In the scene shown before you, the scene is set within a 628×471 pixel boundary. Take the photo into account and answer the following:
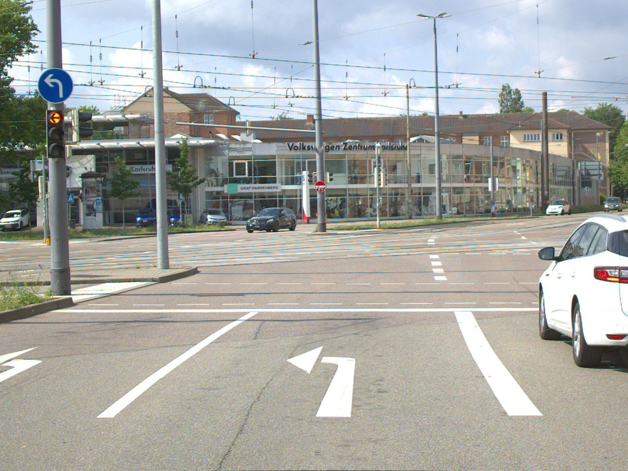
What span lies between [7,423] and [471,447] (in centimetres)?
324

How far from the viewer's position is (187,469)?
306 inches

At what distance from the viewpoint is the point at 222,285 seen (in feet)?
85.2

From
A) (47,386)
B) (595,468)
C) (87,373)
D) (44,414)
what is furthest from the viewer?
(87,373)

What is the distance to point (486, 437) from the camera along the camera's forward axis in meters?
9.01

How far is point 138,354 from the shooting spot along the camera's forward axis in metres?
13.9

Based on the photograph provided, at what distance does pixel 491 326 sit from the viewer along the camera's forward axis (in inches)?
674

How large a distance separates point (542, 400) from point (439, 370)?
6.62 feet

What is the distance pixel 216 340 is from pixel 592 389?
17.4 feet

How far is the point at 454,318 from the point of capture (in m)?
18.4

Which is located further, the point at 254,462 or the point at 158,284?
the point at 158,284

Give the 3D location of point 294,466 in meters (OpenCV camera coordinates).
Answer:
(-0.11, 1.34, 7.86)

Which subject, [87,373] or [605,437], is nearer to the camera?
[605,437]

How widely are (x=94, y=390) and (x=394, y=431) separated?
3143 millimetres

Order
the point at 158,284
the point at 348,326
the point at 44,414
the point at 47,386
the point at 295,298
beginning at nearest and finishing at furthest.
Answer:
the point at 44,414 < the point at 47,386 < the point at 348,326 < the point at 295,298 < the point at 158,284

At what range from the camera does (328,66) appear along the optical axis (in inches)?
2808

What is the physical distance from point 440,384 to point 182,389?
223 centimetres

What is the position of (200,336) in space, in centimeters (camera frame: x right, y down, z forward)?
(-131, 116, 1562)

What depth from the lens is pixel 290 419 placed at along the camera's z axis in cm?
957

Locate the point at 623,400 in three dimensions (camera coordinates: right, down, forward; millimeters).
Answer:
(2437, 1289, 10573)

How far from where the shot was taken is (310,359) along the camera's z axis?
1342cm

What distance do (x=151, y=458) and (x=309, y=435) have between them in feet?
3.99

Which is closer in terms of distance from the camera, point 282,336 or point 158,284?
point 282,336
